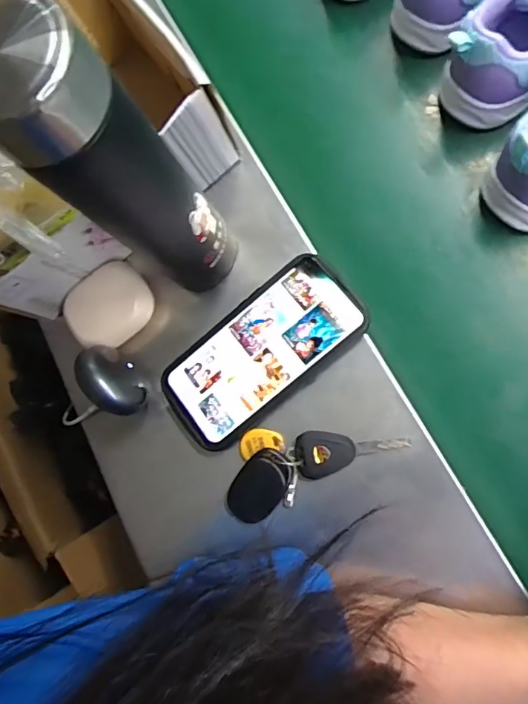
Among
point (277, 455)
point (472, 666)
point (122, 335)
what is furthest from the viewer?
point (122, 335)

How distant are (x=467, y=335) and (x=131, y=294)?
0.26 m

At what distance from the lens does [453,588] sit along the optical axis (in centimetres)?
32.2

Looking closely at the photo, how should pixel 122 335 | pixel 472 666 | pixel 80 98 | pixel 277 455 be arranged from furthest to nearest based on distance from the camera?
pixel 122 335 > pixel 277 455 > pixel 472 666 > pixel 80 98

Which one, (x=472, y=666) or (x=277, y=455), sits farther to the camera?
(x=277, y=455)

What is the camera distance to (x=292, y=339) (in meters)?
0.37

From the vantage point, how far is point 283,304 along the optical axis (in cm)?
37.2

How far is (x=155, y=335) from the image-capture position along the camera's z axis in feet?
1.38

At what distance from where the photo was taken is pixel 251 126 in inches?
16.20

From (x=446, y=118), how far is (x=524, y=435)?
258mm

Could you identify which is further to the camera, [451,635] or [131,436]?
[131,436]

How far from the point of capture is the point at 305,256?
376 mm

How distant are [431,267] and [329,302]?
0.294 ft

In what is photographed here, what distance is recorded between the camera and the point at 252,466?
14.22 inches

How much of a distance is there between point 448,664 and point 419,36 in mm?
449

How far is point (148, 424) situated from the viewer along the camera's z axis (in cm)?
40.4

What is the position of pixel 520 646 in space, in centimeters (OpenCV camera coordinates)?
(14.5, 16.7, 27.5)

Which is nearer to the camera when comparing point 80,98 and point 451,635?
point 80,98

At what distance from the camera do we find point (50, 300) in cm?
40.5

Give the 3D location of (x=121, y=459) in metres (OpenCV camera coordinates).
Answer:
(-0.116, 0.087, 0.397)

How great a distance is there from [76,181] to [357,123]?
26.9 cm

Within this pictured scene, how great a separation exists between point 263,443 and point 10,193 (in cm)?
24.2

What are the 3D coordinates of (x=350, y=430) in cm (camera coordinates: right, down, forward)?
(6.4, 5.8, 36.2)
